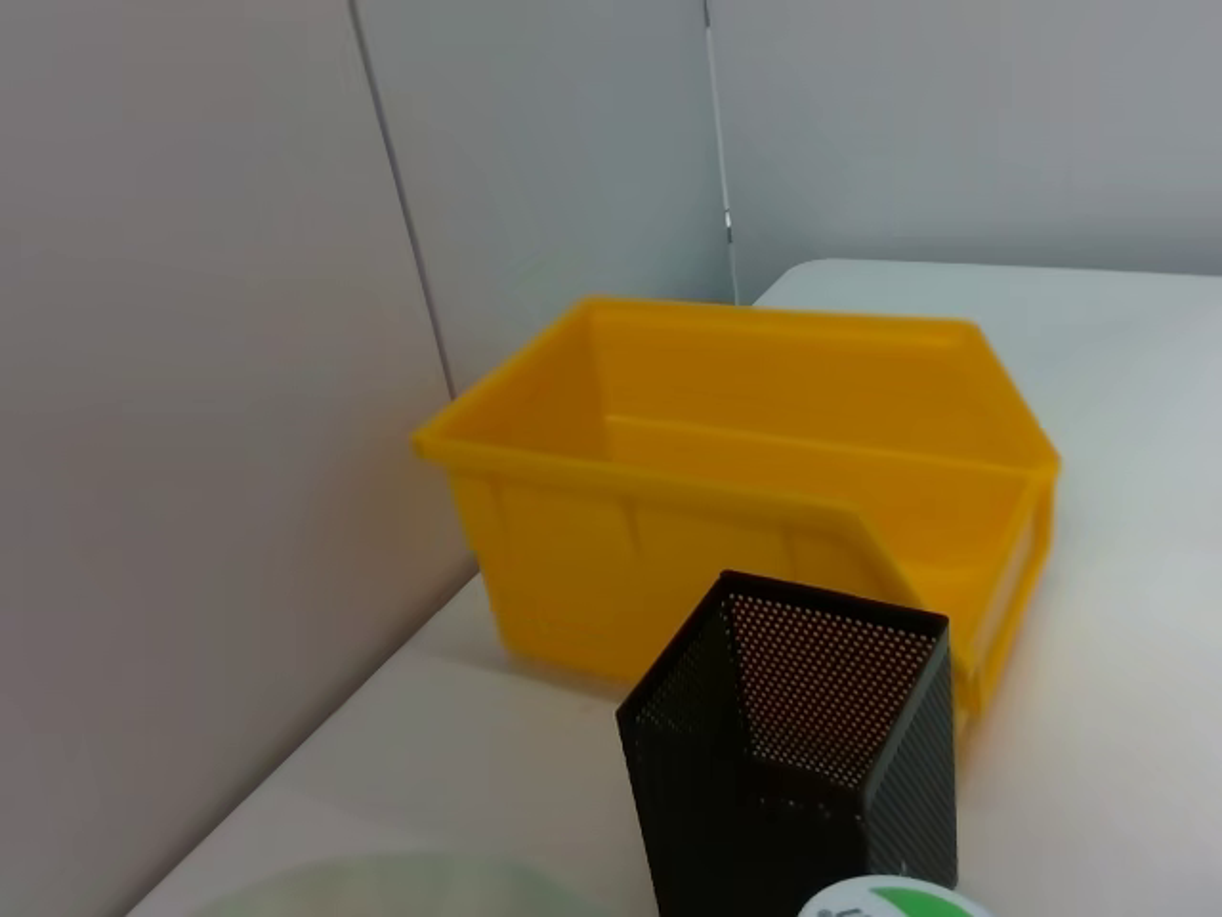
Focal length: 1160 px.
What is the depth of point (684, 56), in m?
0.797
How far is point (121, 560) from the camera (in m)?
0.411
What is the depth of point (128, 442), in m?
0.407
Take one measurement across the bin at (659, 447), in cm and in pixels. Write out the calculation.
True size ≈ 25.6 cm
Edge pixels: (419, 450), (1049, 535)
Apparent size = √((1049 − 419)² + (535 − 450)²) = 636 px
